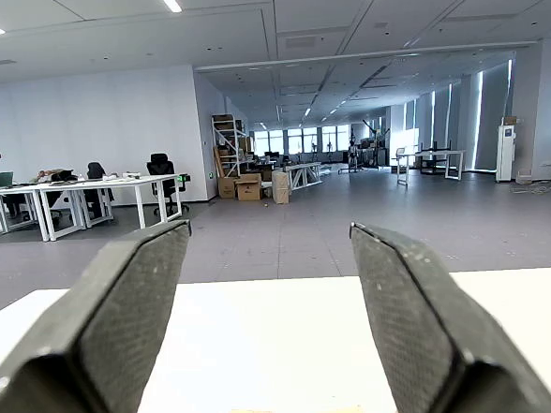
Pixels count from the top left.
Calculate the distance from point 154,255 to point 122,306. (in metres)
approximately 0.017 m
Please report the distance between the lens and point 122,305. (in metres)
approximately 0.060 m
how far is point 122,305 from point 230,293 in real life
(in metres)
approximately 0.404 m
